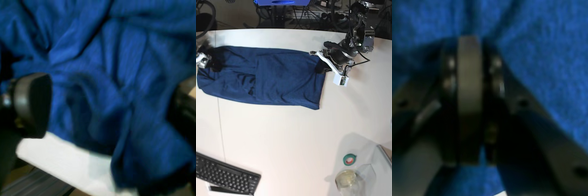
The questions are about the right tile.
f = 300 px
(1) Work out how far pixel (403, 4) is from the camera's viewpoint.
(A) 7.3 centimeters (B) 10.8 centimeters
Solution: B
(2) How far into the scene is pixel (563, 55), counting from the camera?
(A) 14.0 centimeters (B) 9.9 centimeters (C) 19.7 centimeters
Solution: A
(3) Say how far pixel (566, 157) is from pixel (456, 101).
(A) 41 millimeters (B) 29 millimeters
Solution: A
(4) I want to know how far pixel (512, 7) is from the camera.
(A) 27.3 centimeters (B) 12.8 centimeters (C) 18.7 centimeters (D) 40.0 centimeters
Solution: B
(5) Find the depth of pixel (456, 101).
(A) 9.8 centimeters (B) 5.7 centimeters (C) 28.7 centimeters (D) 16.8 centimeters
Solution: A
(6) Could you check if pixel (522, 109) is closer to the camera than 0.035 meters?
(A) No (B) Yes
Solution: A
